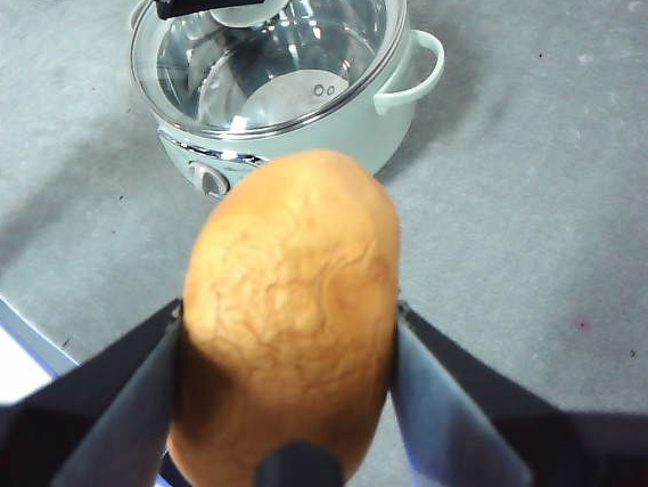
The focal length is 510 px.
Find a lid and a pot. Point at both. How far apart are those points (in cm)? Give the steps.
Lid: at (216, 79), depth ≈ 53.3 cm
Pot: at (304, 70), depth ≈ 55.7 cm
Offset across the image ≈ 9.3 cm
Depth offset = 55.7 - 53.3 = 2.4 cm
Straight-line distance = √(offset across the image² + depth offset²) = √(9.3² + 2.4²) = 9.6 cm
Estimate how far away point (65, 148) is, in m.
0.614
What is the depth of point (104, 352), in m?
0.097
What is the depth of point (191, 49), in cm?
50.6
